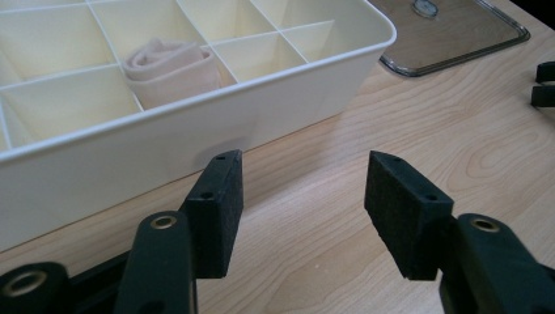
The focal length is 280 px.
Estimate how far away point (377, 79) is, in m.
0.289
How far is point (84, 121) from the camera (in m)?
0.180
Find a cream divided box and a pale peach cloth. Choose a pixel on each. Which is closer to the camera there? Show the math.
Cream divided box: at (93, 149), depth ~ 11.6 cm
Pale peach cloth: at (170, 68), depth ~ 15.2 cm
Compare the depths: 11.6 < 15.2
Answer: cream divided box
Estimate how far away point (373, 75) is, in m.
0.291
